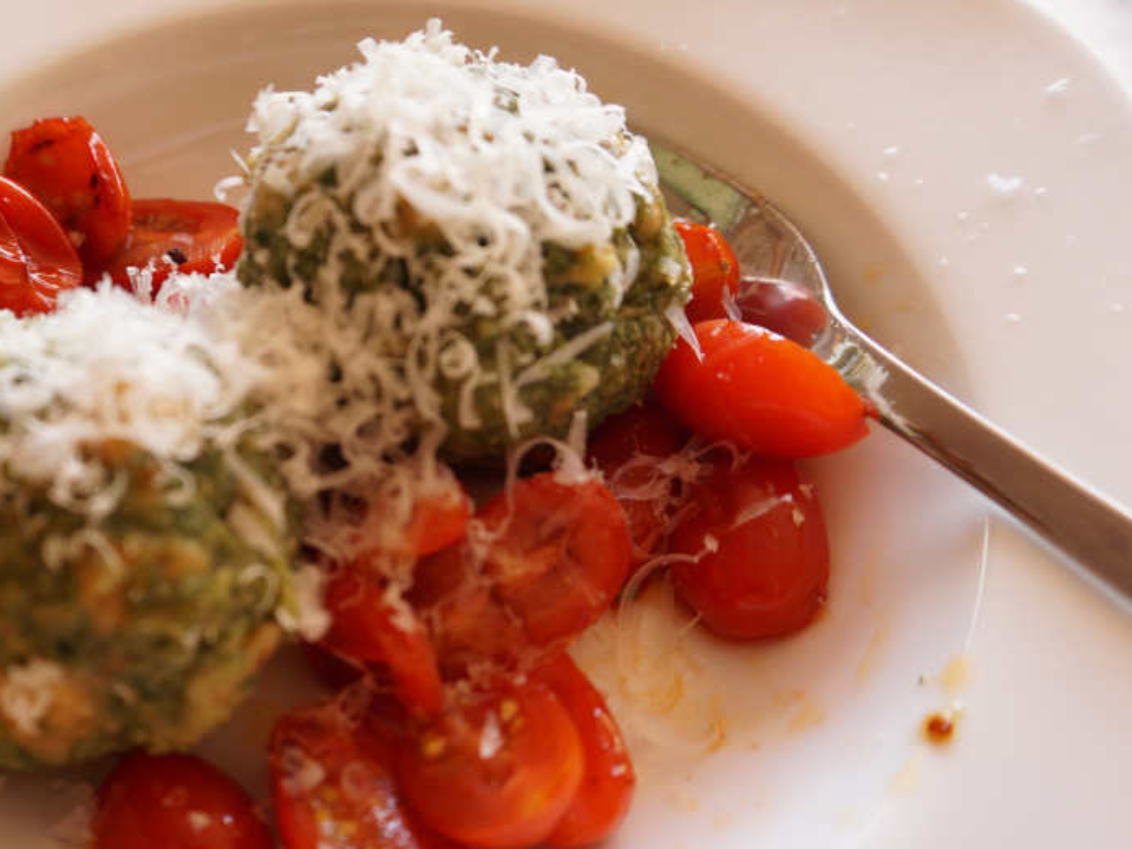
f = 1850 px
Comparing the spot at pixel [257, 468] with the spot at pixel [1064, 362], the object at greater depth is the spot at pixel [1064, 362].
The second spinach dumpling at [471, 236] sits 208 mm from the camera.
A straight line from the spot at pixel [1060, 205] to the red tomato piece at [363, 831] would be 128 mm long.
